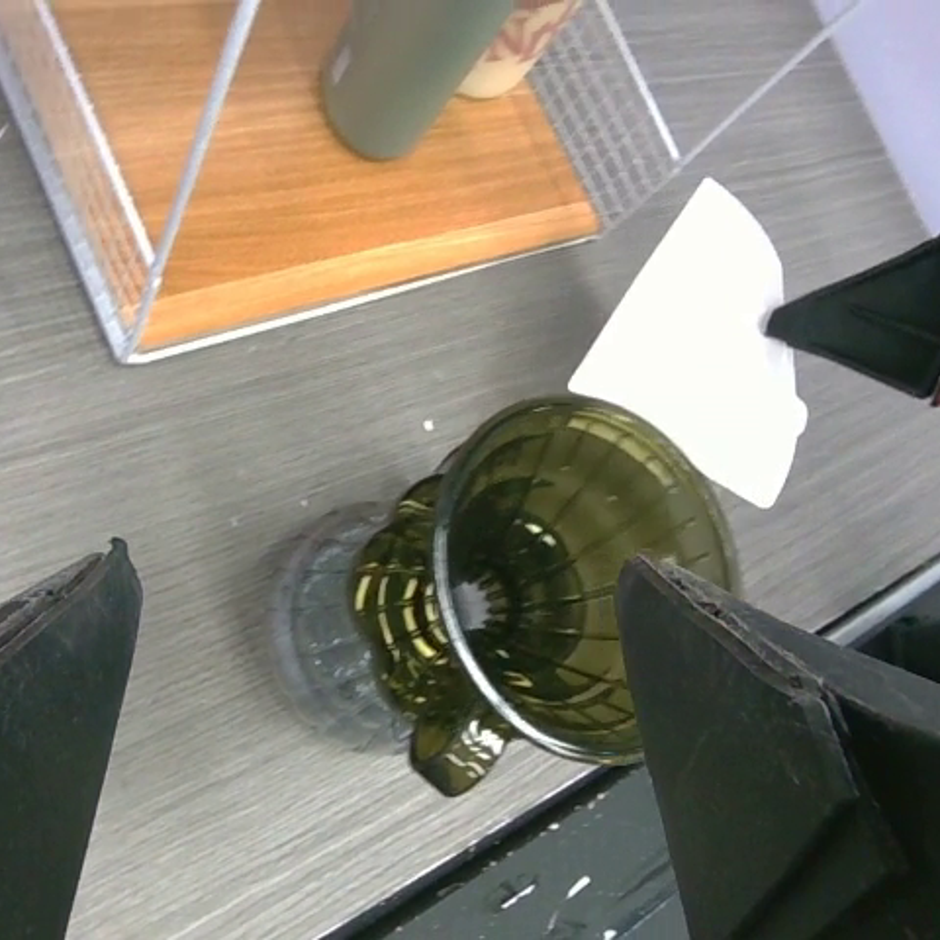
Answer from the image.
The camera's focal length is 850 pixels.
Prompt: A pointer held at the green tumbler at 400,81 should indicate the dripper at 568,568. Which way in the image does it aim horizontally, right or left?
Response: Right.

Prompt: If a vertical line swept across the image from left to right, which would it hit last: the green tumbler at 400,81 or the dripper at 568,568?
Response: The dripper.

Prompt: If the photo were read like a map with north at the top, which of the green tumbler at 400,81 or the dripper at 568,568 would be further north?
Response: The green tumbler.

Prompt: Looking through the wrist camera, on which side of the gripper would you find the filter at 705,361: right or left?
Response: Right.

